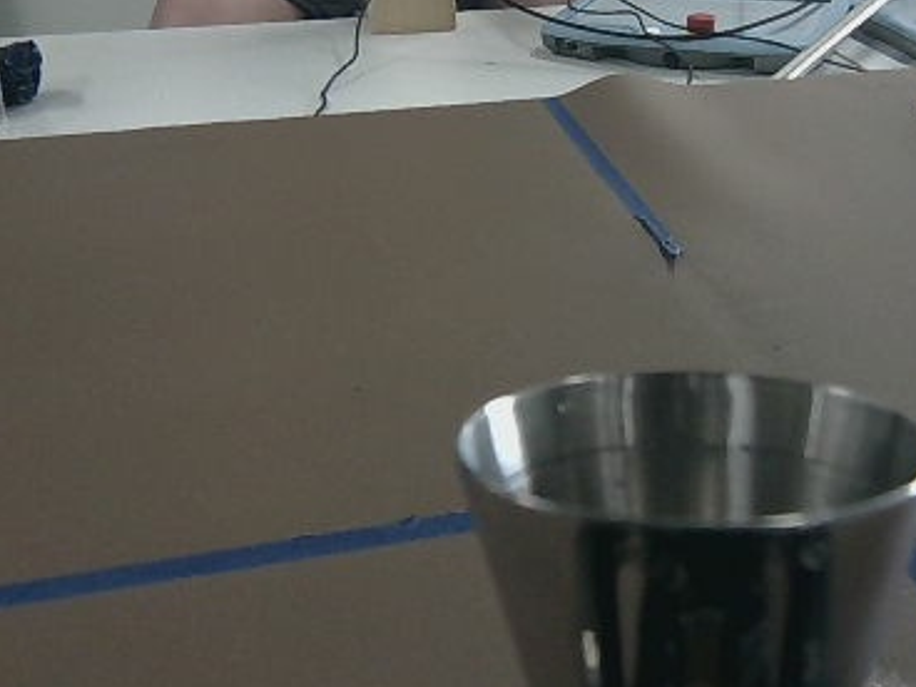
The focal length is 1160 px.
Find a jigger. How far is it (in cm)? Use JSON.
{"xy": [698, 536], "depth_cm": 15.3}
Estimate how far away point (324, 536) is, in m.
0.332
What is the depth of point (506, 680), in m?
0.282
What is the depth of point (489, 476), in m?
0.184
